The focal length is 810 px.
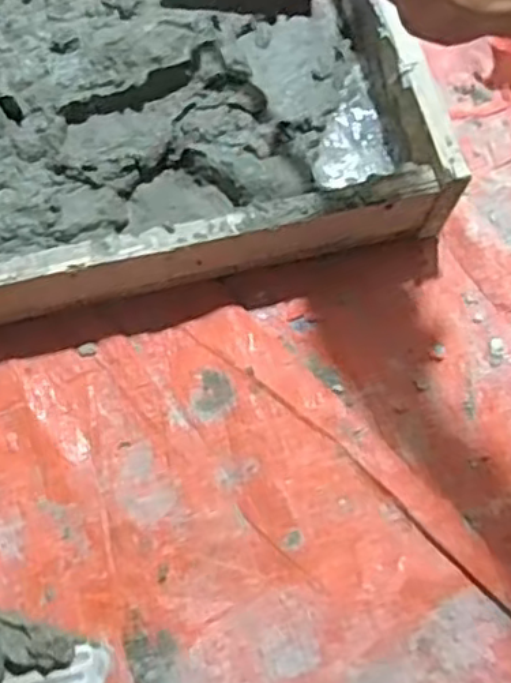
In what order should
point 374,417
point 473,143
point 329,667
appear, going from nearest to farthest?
point 329,667 → point 374,417 → point 473,143

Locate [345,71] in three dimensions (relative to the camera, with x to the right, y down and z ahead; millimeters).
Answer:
(82, -248, 736)

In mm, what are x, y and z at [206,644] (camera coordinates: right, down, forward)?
(-38, 227, 626)

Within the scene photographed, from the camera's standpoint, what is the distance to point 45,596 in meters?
0.623

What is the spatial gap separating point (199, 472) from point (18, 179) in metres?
0.278

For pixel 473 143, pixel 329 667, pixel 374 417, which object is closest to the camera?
pixel 329 667

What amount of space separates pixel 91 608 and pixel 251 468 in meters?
0.161

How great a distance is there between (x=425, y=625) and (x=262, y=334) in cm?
25.5

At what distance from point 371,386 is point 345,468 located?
0.074 metres

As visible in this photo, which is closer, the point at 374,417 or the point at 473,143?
the point at 374,417

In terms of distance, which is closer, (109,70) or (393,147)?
(109,70)

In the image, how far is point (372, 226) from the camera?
0.639m

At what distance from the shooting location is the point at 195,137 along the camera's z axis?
0.680m

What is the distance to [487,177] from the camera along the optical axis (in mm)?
764

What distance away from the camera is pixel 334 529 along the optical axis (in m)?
0.647

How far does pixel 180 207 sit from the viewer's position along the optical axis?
693mm

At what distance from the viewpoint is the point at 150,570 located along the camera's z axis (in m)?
0.635

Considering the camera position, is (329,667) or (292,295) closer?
(329,667)

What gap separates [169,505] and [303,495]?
10.5 cm

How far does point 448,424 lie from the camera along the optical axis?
2.261 ft

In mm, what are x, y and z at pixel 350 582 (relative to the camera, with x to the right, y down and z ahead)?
(70, 181, 633)

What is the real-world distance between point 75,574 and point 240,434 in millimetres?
168

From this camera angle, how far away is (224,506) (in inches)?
25.71
